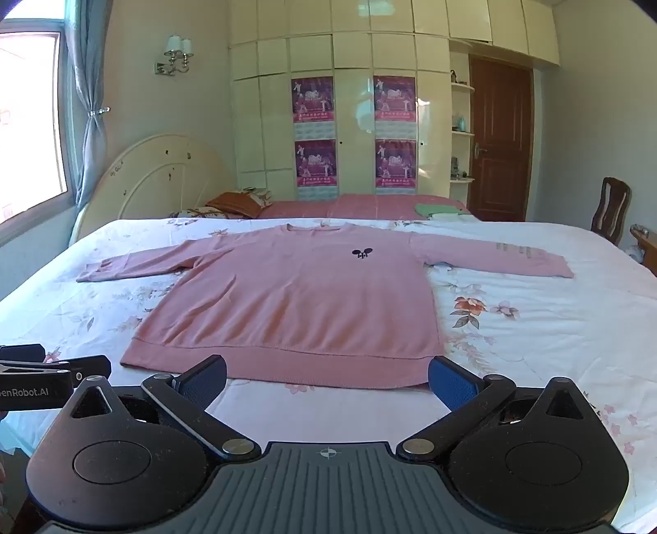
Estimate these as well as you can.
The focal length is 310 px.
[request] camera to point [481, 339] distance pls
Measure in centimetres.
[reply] About 34.4 cm
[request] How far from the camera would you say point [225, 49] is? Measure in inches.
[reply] About 78.1 in
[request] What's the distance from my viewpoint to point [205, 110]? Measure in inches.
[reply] About 75.4 in
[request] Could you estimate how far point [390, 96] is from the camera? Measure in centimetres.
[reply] About 222.5 cm
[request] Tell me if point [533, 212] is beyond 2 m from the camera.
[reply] Yes
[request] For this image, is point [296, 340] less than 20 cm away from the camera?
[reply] No
